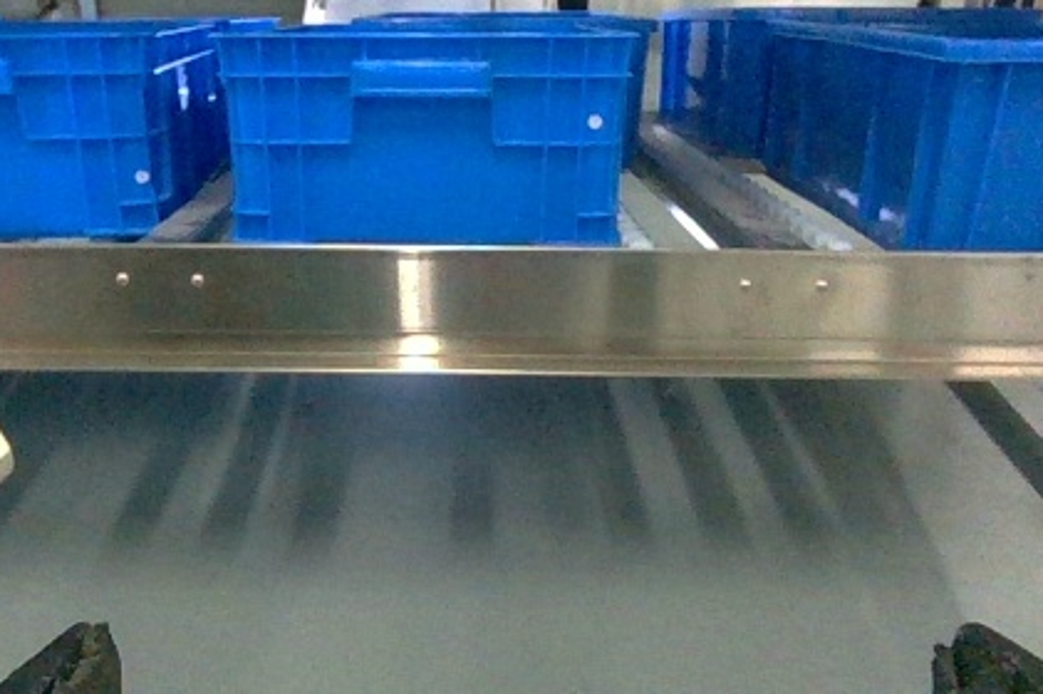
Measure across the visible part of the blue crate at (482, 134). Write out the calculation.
Real size ≈ 29.7 cm
Endpoints: (232, 131), (621, 137)
Size in the image = √((621 - 232)² + (137 - 131)²) = 389 px
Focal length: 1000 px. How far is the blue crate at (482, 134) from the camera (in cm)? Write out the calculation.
Depth = focal length · real size / size in the image = 1000 · 29.7 / 389 = 76.3 cm
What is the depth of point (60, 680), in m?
0.09
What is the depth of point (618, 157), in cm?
77.3
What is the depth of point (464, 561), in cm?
101.5
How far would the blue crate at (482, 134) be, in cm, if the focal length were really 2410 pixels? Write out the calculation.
Depth = focal length · real size / size in the image = 2410 · 29.7 / 389 = 184.0 cm
